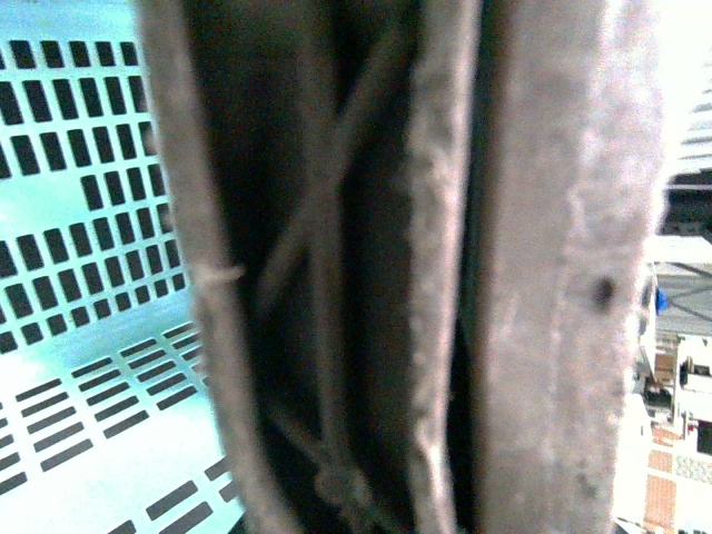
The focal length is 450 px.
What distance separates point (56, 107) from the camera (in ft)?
0.733

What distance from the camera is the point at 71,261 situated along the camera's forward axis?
25.1 centimetres

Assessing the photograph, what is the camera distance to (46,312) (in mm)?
248

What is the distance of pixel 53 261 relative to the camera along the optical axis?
0.244 meters

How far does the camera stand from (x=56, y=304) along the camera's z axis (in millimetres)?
251

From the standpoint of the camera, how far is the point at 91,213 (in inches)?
9.90
